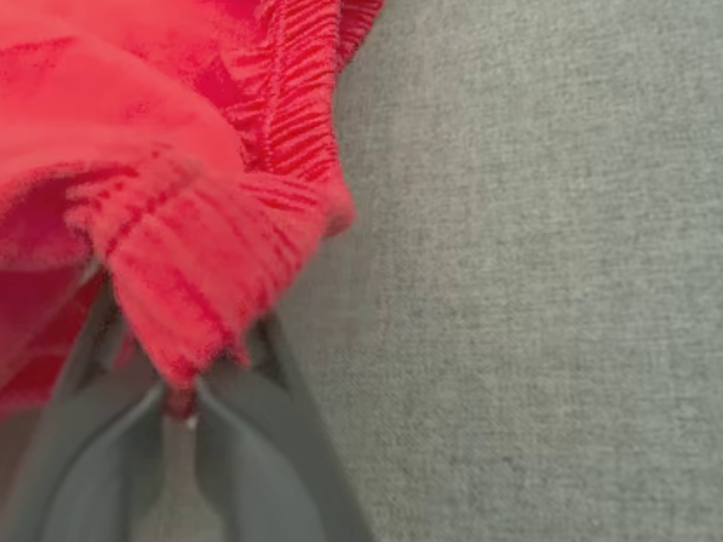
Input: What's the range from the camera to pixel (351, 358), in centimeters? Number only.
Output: 17.4
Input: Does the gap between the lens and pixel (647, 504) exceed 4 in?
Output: yes
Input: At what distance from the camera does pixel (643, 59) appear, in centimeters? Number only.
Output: 19.2
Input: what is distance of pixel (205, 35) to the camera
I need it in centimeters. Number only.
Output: 20.2
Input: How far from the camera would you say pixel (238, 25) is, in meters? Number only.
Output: 0.204
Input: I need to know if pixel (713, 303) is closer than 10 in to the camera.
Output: yes
